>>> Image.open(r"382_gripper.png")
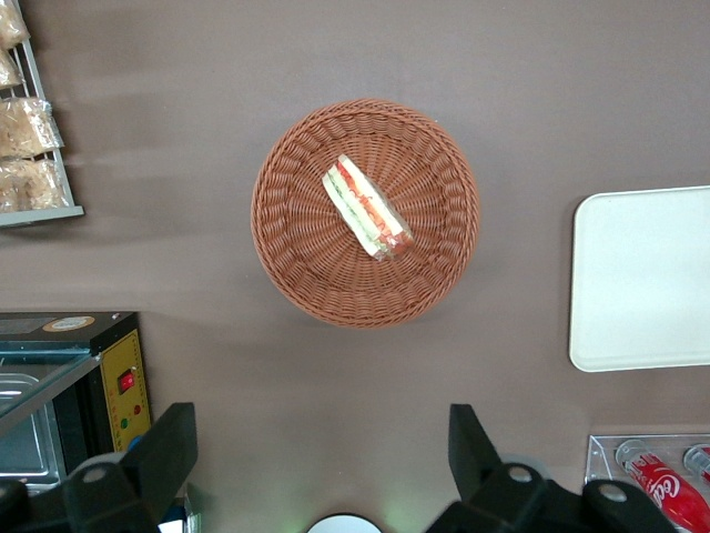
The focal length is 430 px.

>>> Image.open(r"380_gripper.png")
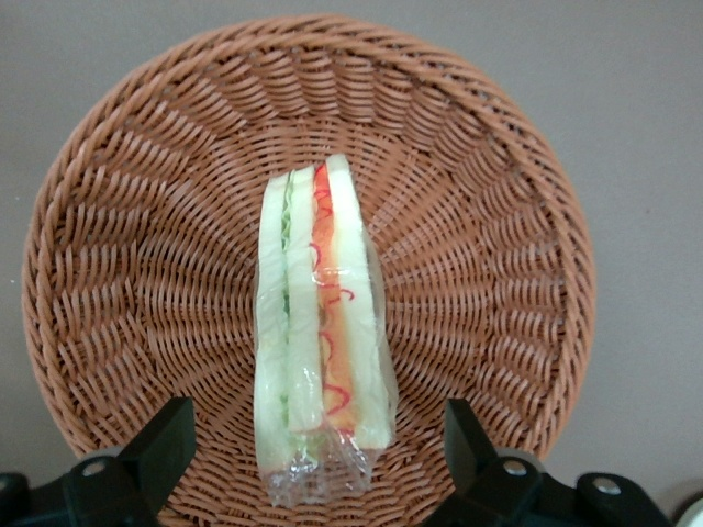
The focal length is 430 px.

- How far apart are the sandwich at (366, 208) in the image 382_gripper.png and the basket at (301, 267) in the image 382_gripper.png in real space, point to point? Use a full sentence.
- Measured point to point, the sandwich at (366, 208) in the image 382_gripper.png and the basket at (301, 267) in the image 382_gripper.png are 153 millimetres apart.
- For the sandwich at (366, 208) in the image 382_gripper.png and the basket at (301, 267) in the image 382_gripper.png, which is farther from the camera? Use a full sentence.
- Of the sandwich at (366, 208) in the image 382_gripper.png and the basket at (301, 267) in the image 382_gripper.png, the one with the larger depth is the basket.
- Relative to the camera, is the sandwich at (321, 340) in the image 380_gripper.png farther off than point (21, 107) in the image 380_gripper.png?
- No.
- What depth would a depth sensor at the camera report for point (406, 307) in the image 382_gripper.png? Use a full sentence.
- From the lens, point (406, 307) in the image 382_gripper.png is about 592 millimetres away.
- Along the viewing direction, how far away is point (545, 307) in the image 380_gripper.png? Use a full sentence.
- Point (545, 307) in the image 380_gripper.png appears at a camera distance of 228 millimetres.
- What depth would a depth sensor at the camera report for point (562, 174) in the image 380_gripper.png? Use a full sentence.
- The distance between the lens and point (562, 174) in the image 380_gripper.png is 205 millimetres.
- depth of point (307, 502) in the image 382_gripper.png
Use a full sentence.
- The distance between the lens and point (307, 502) in the image 382_gripper.png is 719 millimetres.
